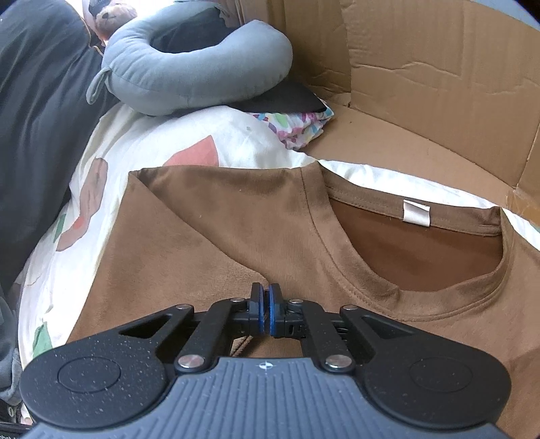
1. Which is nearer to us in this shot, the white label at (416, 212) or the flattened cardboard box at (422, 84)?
Of the white label at (416, 212) and the flattened cardboard box at (422, 84), nearest the camera position is the white label.
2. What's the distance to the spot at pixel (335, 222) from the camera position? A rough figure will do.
In this image, the depth of the spot at pixel (335, 222) is roughly 0.20 meters.
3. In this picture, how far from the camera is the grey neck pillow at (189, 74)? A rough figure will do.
The distance between the camera and the grey neck pillow at (189, 74) comes out to 0.24 meters.
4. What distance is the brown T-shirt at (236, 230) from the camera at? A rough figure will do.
The range from the camera to the brown T-shirt at (236, 230) is 0.21 meters.
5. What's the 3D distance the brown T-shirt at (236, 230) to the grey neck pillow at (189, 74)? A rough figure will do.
The actual distance between the brown T-shirt at (236, 230) and the grey neck pillow at (189, 74) is close to 0.19 meters.
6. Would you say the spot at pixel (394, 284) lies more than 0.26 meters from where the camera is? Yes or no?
No.
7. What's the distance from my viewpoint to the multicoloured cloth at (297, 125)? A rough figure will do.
Looking through the camera, the multicoloured cloth at (297, 125) is about 0.30 meters away.
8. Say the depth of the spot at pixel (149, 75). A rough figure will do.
Relative to the camera, the spot at pixel (149, 75) sits at a depth of 0.23 meters.
